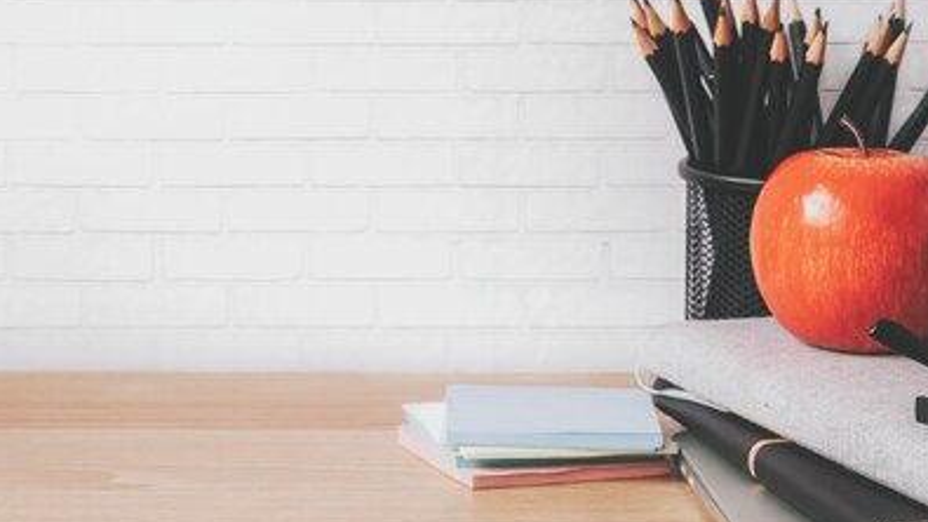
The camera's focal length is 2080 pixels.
Estimate depth: the black mesh pencil holder. No need to be exact.
84 cm
Which of point x=229, y=48 and the blue notebook seen at x=550, y=417 is at the front, depth-wise?
the blue notebook seen at x=550, y=417
From where this photo was taken, how far away is the black pencil seen at x=752, y=88? No need to be exact.
81 cm
distance from camera to the red apple? No need to be exact.
73 cm
Could you tell me how far apart the black pencil seen at x=752, y=88 and the black mesh pencil holder seen at x=720, y=245 really are? No need to be exact.
7 cm
